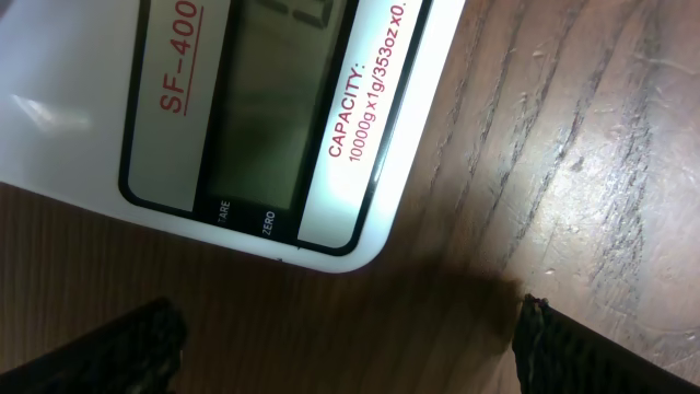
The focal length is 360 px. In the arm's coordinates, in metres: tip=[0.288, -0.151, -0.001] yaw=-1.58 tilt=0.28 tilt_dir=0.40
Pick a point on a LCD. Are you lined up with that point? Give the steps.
LCD: at (288, 27)
Spot straight below the gripper: (353, 306)
Gap right in the picture ~ -0.012 m
Gap up in the picture ~ 0.071 m
Picture right, in the arm's axes = (cos(yaw), sin(yaw)) = (cos(-1.58), sin(-1.58)) = (-0.009, -1.000)
Picture up, in the arm's axes = (-sin(yaw), cos(yaw)) = (1.000, -0.009)
Move = gap right * picture right + gap up * picture up = -0.012 * (-0.009, -1.000) + 0.071 * (1.000, -0.009) = (0.071, 0.011) m
Target = tip + move = (0.288, -0.151) + (0.071, 0.011) = (0.359, -0.140) m
Distance to move = sqrt(0.071**2 + 0.011**2) = 0.072 m
Lined up (within 0.02 m)? 0.072 >= 0.02, so no
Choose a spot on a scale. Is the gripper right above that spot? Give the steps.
Scale: at (212, 118)
Spot straight below the gripper: (353, 306)
Gap right in the picture ~ -0.028 m
Gap up in the picture ~ 0.053 m
Picture right, in the arm's axes = (cos(yaw), sin(yaw)) = (cos(-1.58), sin(-1.58)) = (-0.009, -1.000)
Picture up, in the arm's axes = (-sin(yaw), cos(yaw)) = (1.000, -0.009)
Move = gap right * picture right + gap up * picture up = -0.028 * (-0.009, -1.000) + 0.053 * (1.000, -0.009) = (0.053, 0.028) m
Target = tip + move = (0.288, -0.151) + (0.053, 0.028) = (0.341, -0.123) m
Distance to move = sqrt(0.053**2 + 0.028**2) = 0.060 m
Lined up (within 0.02 m)? 0.060 >= 0.02, so no
